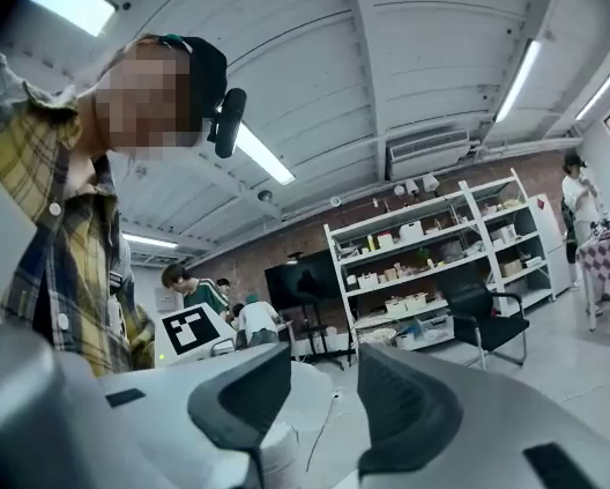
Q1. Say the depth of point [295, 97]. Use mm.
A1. 1467mm.

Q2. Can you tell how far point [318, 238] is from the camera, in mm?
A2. 3057mm.

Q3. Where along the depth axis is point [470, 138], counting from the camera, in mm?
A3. 1980mm.

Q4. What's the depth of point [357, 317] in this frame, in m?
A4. 2.395m.

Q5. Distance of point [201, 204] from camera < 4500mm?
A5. Yes.

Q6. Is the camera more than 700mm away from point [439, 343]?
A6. Yes.

